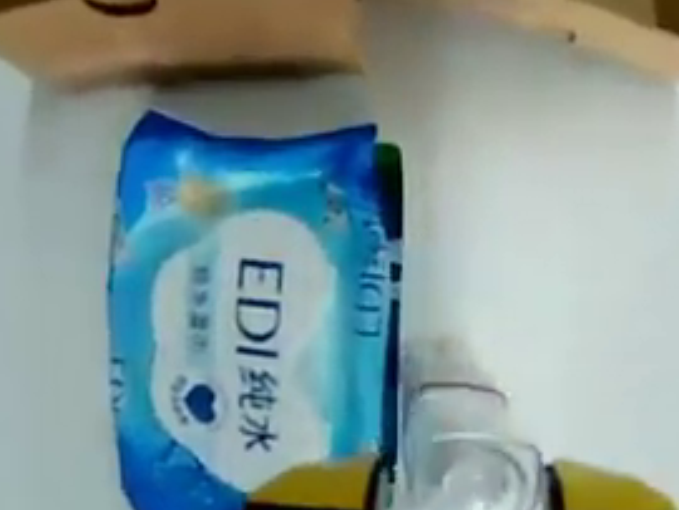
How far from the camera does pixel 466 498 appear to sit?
0.100 meters

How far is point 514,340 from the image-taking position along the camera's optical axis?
217 millimetres

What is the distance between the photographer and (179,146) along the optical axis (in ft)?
0.629

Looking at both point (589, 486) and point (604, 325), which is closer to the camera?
point (589, 486)

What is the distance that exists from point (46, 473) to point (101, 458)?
46mm

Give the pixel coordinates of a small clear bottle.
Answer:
(456,478)

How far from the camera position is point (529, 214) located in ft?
0.707

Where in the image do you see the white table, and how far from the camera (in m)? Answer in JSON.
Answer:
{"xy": [645, 247], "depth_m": 0.209}

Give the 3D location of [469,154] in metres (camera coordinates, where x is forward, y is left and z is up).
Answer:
(0.218, -0.055, 0.043)

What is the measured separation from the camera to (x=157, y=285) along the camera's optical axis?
0.670 feet

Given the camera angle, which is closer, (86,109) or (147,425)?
(147,425)

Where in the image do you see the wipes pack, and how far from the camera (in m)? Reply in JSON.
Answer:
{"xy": [250, 352], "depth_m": 0.196}

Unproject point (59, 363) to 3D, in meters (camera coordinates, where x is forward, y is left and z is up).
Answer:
(0.242, 0.147, -0.056)

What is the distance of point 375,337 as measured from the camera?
189mm

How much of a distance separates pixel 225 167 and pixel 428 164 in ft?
0.281

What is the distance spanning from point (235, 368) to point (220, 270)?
0.037m

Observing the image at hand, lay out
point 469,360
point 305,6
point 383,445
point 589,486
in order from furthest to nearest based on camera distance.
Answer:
point 469,360, point 383,445, point 305,6, point 589,486

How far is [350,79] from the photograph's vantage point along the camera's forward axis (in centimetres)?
22.3

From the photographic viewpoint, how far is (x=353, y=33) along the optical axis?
174 millimetres

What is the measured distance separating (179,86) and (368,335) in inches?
5.64
